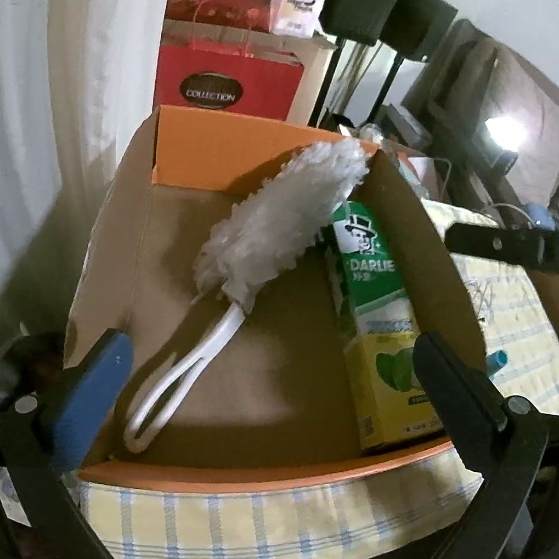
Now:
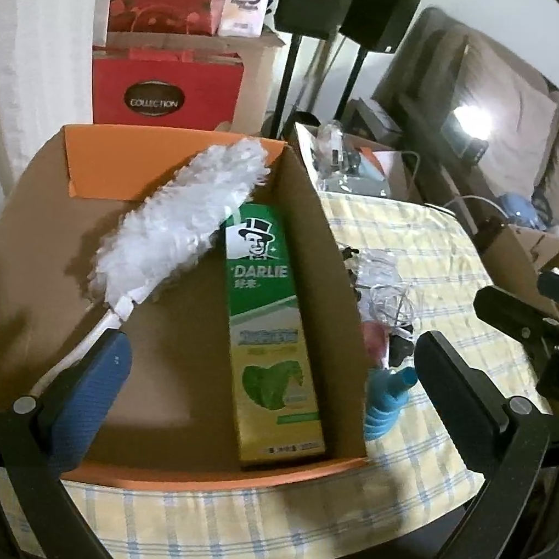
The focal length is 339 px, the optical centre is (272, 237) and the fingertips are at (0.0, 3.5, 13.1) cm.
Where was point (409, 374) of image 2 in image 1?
[501, 355]
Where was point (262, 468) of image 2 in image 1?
[388, 450]
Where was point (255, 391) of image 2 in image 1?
[388, 376]
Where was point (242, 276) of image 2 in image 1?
[357, 269]
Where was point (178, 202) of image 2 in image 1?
[290, 196]
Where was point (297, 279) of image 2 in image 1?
[402, 273]
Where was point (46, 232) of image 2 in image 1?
[139, 220]
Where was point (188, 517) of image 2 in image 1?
[318, 509]
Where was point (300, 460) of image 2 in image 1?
[425, 437]
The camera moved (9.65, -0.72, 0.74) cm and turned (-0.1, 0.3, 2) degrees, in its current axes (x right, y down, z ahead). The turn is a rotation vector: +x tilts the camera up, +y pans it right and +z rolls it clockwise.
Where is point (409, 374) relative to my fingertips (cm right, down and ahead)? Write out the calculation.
Match in image 1: (501, 355)
Lens distortion: too large to triangulate
Depth ≈ 22.1 cm
Right of the camera ≈ 10.2 cm
Down from the camera ≈ 10.1 cm
Offset = (right, down, depth) - fingertips = (10.2, 10.1, 22.1) - (0.0, 3.5, 13.1) = (10.2, 6.6, 9.0) cm
Is that point where the fingertips would close? no
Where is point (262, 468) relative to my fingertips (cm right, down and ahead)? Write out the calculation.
Match in image 1: (388, 450)
Lens distortion: too large to triangulate
Depth ≈ 18.6 cm
Right of the camera ≈ -0.6 cm
Down from the camera ≈ 15.3 cm
Offset = (right, down, depth) - fingertips = (-0.6, 15.3, 18.6) - (0.0, 3.5, 13.1) = (-0.6, 11.8, 5.5) cm
Is that point where the fingertips would close? no
